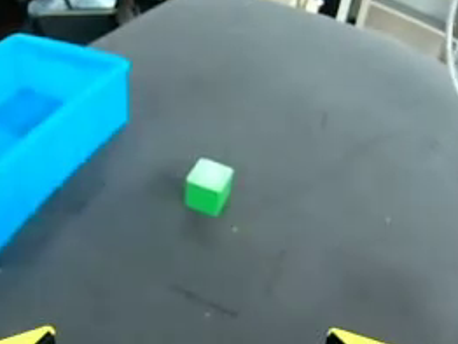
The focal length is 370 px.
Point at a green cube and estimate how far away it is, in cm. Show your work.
Pixel: (207, 184)
Endpoints: (198, 211), (217, 162)
Size in pixels = √((217 - 198)² + (211 - 162)²) = 53 px
Actual size ≈ 4.2 cm
Depth = focal length · actual size / size in pixels = 370 · 4.2 / 53 = 29.3 cm
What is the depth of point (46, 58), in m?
0.359
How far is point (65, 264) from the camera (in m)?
0.260
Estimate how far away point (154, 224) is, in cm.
29.2
